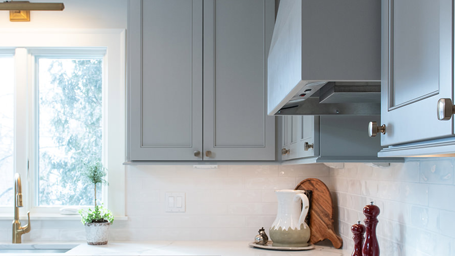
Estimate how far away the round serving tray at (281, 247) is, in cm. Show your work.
Edge pixels: (249, 245), (314, 248)
Physical size: about 33.4 cm
Size in the image = sqrt((314 - 249)^2 + (248 - 245)^2) = 65 px
Focal length: about 550 px
Distance = focal length * physical size / size in the image = 550 * 33.4 / 65 = 282.6 cm
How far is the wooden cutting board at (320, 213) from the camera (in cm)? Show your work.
Edge pixels: (314, 178), (335, 248)
Physical size: about 39.9 cm
Size in the image = sqrt((335 - 314)^2 + (248 - 178)^2) = 73 px
Distance = focal length * physical size / size in the image = 550 * 39.9 / 73 = 300.6 cm
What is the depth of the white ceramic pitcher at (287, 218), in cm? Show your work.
Edge pixels: (290, 189), (290, 247)
Physical size: about 29.9 cm
Size in the image = 247 - 189 = 58 px
Distance = focal length * physical size / size in the image = 550 * 29.9 / 58 = 283.5 cm
